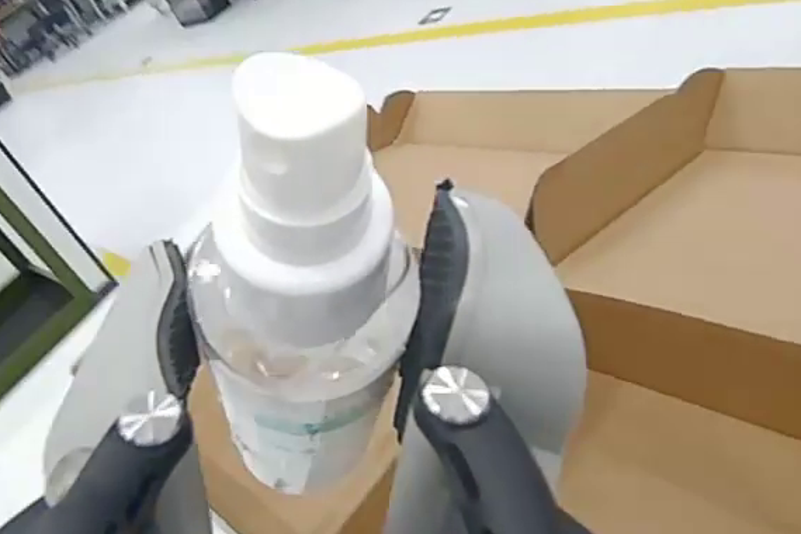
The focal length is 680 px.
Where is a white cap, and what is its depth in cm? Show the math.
Location: (304, 226)
Opposite edges: (288, 338), (326, 65)
Size in the image = sqrt((326 - 288)^2 + (338 - 65)^2) = 276 px
Real size: about 4.0 cm
Distance = focal length * real size / size in the image = 680 * 4.0 / 276 = 9.9 cm
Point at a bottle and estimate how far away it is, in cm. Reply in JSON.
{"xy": [304, 283], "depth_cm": 9.5}
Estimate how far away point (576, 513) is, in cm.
33.6
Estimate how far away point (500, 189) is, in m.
0.52
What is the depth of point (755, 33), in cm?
153.6
